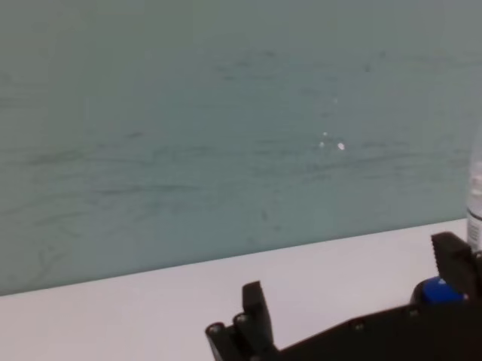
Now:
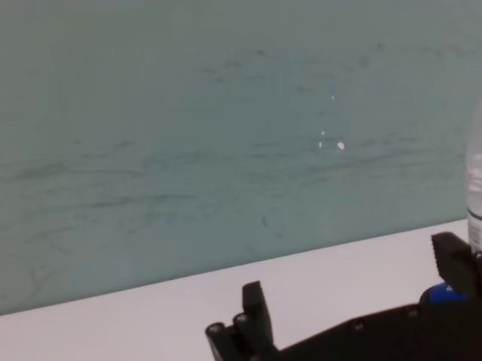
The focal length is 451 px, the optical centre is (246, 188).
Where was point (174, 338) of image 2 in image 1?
[181, 321]
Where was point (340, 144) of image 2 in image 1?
[340, 144]
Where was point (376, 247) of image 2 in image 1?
[369, 244]
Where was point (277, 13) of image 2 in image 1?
[288, 17]
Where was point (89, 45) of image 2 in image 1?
[107, 37]
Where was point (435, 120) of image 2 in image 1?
[430, 127]
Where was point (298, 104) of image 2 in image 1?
[303, 105]
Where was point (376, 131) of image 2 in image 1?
[375, 135]
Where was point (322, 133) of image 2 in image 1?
[324, 134]
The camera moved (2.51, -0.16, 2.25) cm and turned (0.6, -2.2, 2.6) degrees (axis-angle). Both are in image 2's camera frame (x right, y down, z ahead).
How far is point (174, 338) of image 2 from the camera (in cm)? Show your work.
In image 1: (181, 321)
Lens distortion: small
Corrected for the turn = (181, 321) rotated by (-0.6, 2.2, -2.6) degrees = (205, 328)
Parallax in x = 205 - 174 = 31 px
Pixels from centre = 205 - 246 = -41 px
Depth = (focal length * move right - pixels from centre * move ahead) / parallax = (451 * 2.51 - (-41) * 2.25) / 31 = (1132.01 - (-92.25)) / 31 = 1224.26 / 31 = 39.5 cm
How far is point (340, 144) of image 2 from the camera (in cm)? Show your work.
In image 1: (340, 144)
Lens distortion: small
Corrected for the turn = (340, 144) rotated by (-0.6, 2.2, -2.6) degrees = (356, 144)
Parallax in x = 356 - 340 = 16 px
Pixels from centre = 356 - 246 = 110 px
Depth = (focal length * move right - pixels from centre * move ahead) / parallax = (451 * 2.51 - 110 * 2.25) / 16 = (1132.01 - 247.5) / 16 = 884.51 / 16 = 55.3 cm
